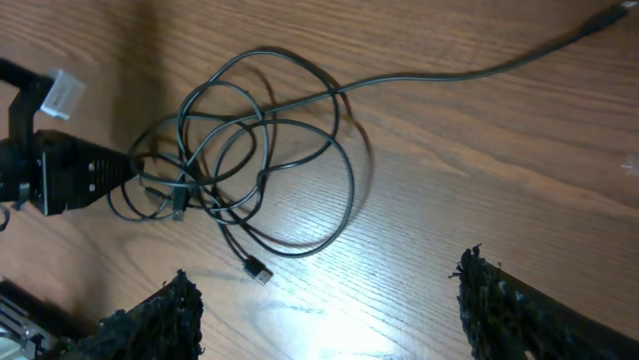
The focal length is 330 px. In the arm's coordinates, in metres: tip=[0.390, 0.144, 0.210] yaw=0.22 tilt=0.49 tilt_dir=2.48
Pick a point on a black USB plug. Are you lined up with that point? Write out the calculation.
Black USB plug: pixel (256, 269)
Spot straight below the gripper: (394, 204)
Error right in the image: about -0.150 m
Error up in the image: about -0.082 m
Image right, in the arm's axes = (cos(yaw), sin(yaw)) = (cos(0.22), sin(0.22)) = (0.976, 0.218)
Image up, in the arm's axes = (-sin(yaw), cos(yaw)) = (-0.218, 0.976)
Move = error right * image right + error up * image up = -0.150 * (0.976, 0.218) + (-0.082) * (-0.218, 0.976) = (-0.129, -0.113) m
Goal = tip + move = (0.390, 0.144) + (-0.129, -0.113) = (0.261, 0.031) m
Length of the move = sqrt((-0.129)^2 + (-0.113)^2) = 0.171 m
Lined up (within 0.02 m)? 0.171 >= 0.02, so no
